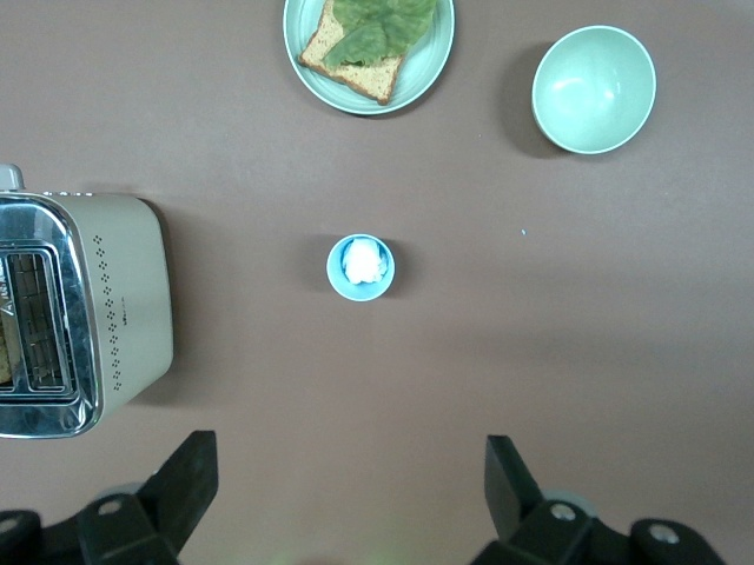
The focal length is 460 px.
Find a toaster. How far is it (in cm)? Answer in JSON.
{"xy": [85, 288], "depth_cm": 44.1}
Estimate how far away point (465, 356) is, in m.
0.619
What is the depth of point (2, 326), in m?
0.461
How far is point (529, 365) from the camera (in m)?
0.618
